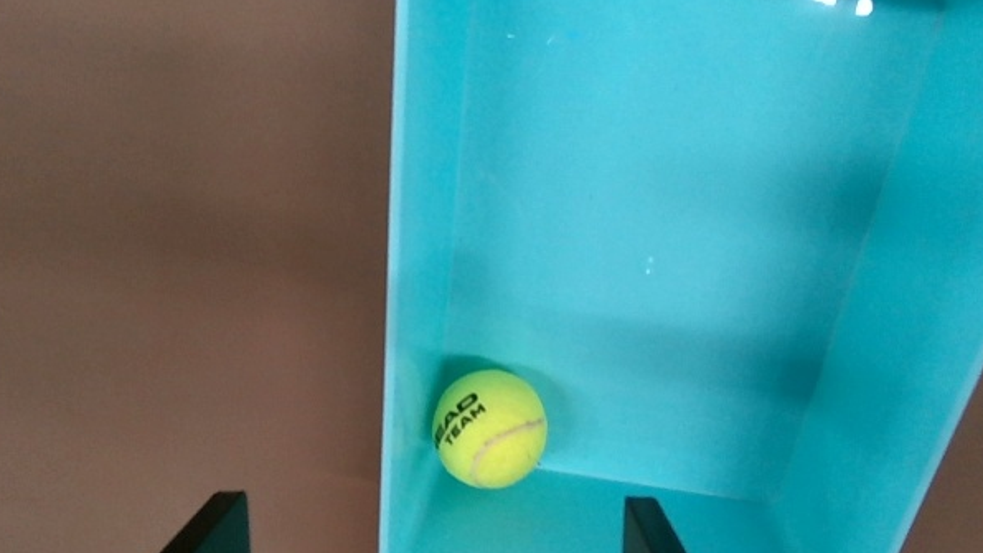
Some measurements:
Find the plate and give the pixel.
Not in view
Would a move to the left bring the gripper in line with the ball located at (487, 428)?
No
